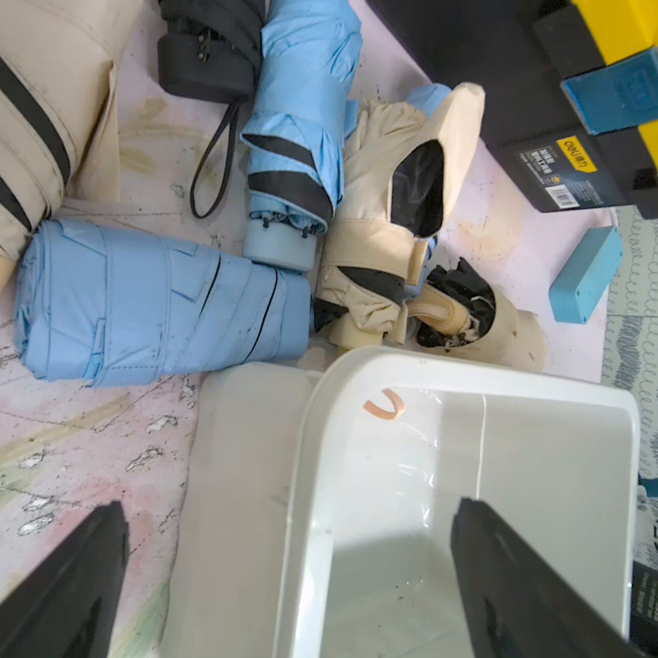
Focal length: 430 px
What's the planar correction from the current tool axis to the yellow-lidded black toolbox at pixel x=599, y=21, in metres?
Go 0.201 metres to the right and 0.109 metres up.
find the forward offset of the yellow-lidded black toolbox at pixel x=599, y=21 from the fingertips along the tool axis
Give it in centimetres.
25.6 centimetres ahead.
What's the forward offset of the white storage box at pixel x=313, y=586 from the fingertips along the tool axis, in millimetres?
About 15 millimetres, forward only.
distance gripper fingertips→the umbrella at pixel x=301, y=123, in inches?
That's about 8.2 inches.
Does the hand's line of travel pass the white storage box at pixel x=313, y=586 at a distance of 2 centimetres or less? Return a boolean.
False
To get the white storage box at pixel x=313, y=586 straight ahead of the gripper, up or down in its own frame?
In the end effector's frame, the vertical direction toward the white storage box at pixel x=313, y=586 is down.
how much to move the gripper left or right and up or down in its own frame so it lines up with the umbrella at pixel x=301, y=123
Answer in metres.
To center the umbrella at pixel x=301, y=123 on the tool axis, the gripper moves 0.007 metres to the right and 0.056 metres up.
